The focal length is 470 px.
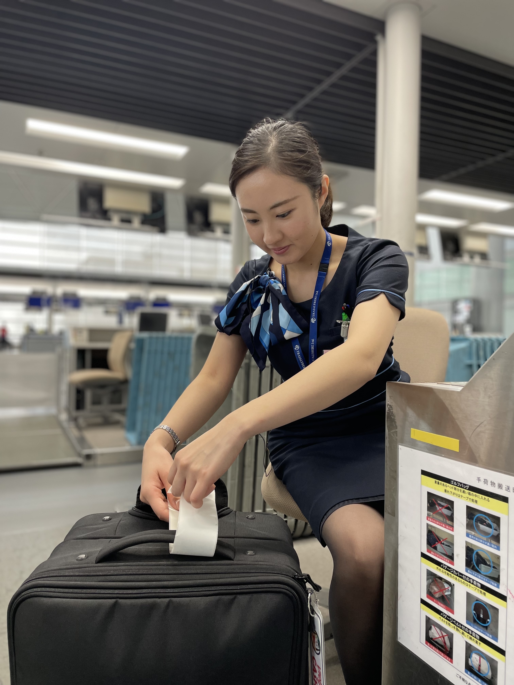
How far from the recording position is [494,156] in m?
5.59

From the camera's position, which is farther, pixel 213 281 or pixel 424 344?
pixel 213 281

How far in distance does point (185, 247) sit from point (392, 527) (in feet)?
50.6

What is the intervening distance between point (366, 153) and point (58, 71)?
3458mm

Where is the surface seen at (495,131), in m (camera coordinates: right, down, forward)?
(2.50, -2.22, 4.96)

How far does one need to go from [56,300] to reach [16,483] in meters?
11.2

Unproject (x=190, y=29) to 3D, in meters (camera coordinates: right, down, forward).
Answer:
(-0.49, -2.28, 3.43)

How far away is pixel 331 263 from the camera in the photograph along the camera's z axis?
39.4 inches

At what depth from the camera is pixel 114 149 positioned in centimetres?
553

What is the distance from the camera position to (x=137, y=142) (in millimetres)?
5367

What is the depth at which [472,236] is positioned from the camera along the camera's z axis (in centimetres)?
874

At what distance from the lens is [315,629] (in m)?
0.68

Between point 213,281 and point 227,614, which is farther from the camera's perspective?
point 213,281

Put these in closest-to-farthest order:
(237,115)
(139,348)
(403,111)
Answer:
(403,111), (139,348), (237,115)

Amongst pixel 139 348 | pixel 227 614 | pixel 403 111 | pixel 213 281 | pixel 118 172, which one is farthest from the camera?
pixel 213 281

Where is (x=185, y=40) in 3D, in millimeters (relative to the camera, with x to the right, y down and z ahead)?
(-538, -2278, 3555)

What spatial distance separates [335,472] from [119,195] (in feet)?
21.1

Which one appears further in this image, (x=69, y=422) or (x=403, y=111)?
(x=69, y=422)

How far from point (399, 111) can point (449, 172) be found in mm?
3609

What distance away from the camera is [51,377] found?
5.27 meters

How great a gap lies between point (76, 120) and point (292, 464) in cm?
510

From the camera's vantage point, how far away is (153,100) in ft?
14.6

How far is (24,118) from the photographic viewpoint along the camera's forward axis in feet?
16.2
